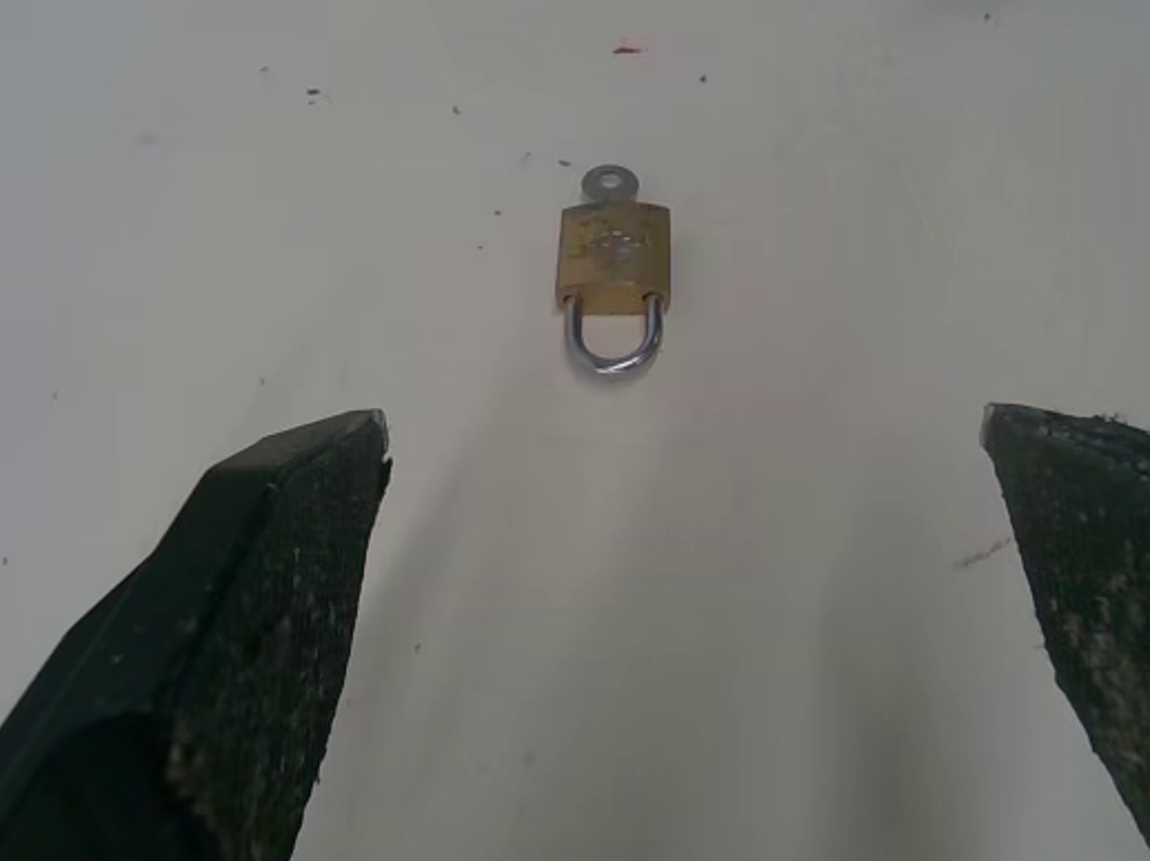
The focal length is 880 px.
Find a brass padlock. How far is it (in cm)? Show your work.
Pixel: (616, 240)
Edge pixels: (558, 269), (669, 269)
Span in pixels = 669 − 558 = 111 px
Actual span ≈ 2.1 cm
Depth = focal length × actual span ÷ span in pixels = 880 × 2.1 ÷ 111 = 16.6 cm
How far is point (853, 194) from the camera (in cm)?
17.8
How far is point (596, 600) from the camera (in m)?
0.137
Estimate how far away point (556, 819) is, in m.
0.119
